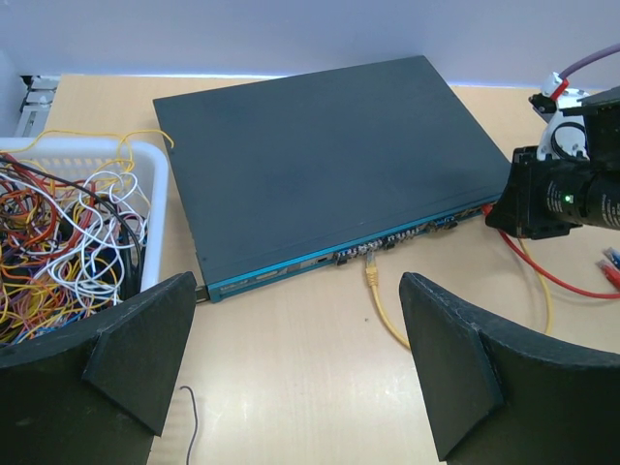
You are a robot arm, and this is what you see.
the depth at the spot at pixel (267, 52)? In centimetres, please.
around 58.0 centimetres
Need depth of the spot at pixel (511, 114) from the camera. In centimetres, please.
around 64.5 centimetres
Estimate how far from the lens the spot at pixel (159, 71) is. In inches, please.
around 23.0 inches
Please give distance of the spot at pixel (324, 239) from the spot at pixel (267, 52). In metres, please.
around 0.335 metres
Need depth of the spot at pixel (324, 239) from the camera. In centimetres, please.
around 42.8 centimetres
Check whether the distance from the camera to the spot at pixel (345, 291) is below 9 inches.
no
